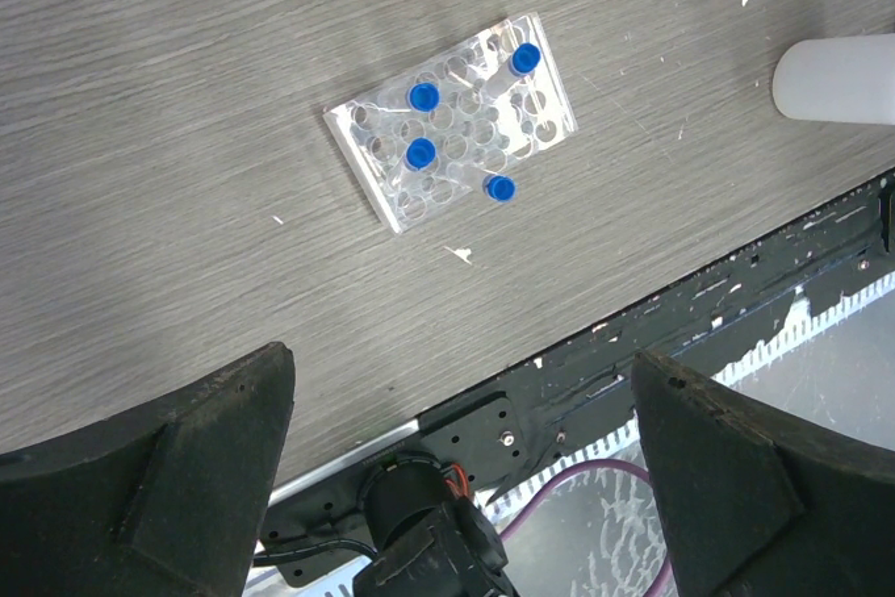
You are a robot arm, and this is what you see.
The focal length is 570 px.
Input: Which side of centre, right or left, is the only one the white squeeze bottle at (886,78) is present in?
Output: right
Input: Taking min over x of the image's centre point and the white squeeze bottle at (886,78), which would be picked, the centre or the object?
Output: the centre
